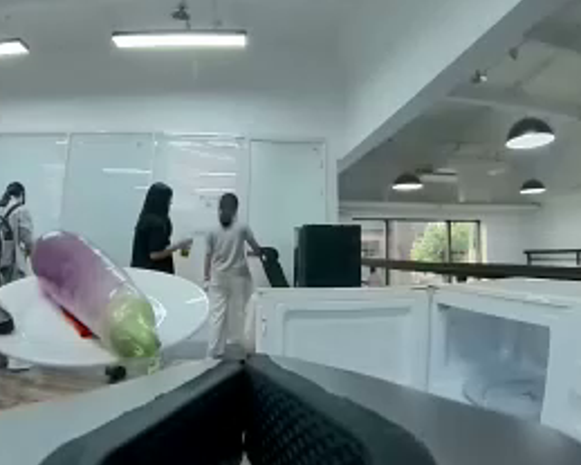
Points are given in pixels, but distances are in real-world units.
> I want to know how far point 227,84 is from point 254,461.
approx. 4.4 metres
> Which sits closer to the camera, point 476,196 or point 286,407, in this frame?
point 286,407
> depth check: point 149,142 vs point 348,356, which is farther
point 149,142
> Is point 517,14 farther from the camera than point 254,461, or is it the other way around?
point 517,14
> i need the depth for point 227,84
approx. 4.0 metres
